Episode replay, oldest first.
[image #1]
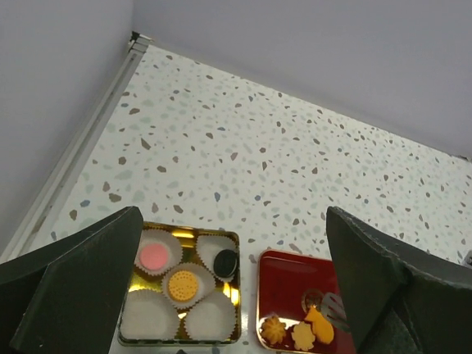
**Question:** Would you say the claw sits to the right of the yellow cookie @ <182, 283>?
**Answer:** Yes.

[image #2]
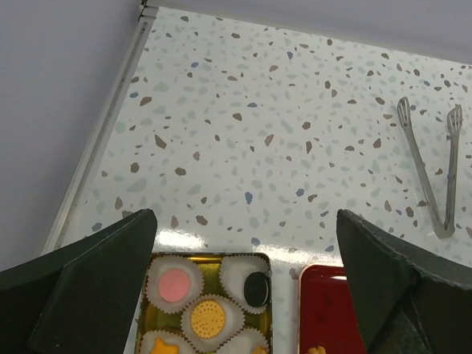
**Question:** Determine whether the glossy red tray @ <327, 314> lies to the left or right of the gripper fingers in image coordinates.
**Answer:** Right.

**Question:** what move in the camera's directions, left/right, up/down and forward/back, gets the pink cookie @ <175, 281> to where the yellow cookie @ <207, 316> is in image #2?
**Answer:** 4.6cm to the right / 4.4cm down / 0.8cm back.

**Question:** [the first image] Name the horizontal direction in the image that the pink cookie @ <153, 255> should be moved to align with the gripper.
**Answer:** Right.

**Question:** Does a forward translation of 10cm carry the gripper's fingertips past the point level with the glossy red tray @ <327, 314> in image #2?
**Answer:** Yes.

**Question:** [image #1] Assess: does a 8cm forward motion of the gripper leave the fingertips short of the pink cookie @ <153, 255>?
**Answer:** Yes.

